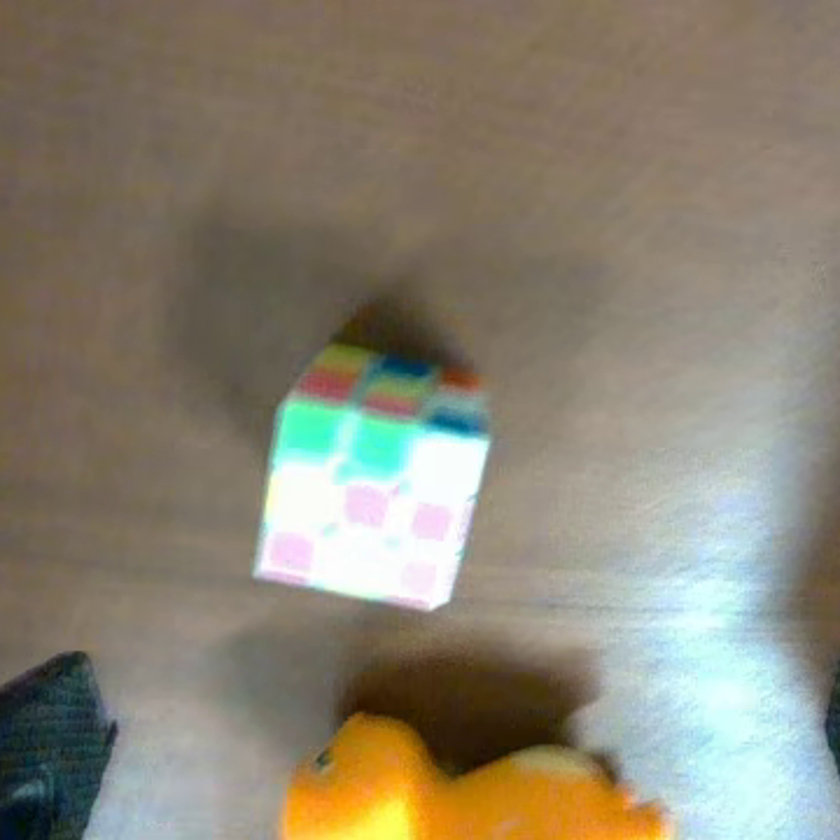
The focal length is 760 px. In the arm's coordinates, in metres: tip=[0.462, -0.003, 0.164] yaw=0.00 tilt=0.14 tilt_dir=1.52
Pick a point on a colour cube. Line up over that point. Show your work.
Colour cube: pixel (383, 418)
Spot straight below the gripper: (472, 362)
Error right in the image ≈ -0.024 m
Error up in the image ≈ -0.003 m
Image right, in the arm's axes = (cos(yaw), sin(yaw)) = (cos(0.00), sin(0.00)) = (1.000, 0.000)
Image up, in the arm's axes = (-sin(yaw), cos(yaw)) = (0.000, 1.000)
Move = error right * image right + error up * image up = -0.024 * (1.000, 0.000) + (-0.003) * (0.000, 1.000) = (-0.024, -0.003) m
New position = tip + move = (0.462, -0.003) + (-0.024, -0.003) = (0.438, -0.006) m
Distance to move = sqrt((-0.024)^2 + (-0.003)^2) = 0.024 m
Lined up already (within 0.02 m)? 0.024 >= 0.02, so no
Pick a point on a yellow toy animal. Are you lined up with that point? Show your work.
Yellow toy animal: pixel (372, 794)
Spot straight below the gripper: (472, 362)
Error right in the image ≈ -0.034 m
Error up in the image ≈ -0.147 m
Image right, in the arm's axes = (cos(yaw), sin(yaw)) = (cos(0.00), sin(0.00)) = (1.000, 0.000)
Image up, in the arm's axes = (-sin(yaw), cos(yaw)) = (0.000, 1.000)
Move = error right * image right + error up * image up = -0.034 * (1.000, 0.000) + (-0.147) * (0.000, 1.000) = (-0.034, -0.147) m
New position = tip + move = (0.462, -0.003) + (-0.034, -0.147) = (0.428, -0.150) m
Distance to move = sqrt((-0.034)^2 + (-0.147)^2) = 0.151 m
Lined up (within 0.02 m)? 0.151 >= 0.02, so no
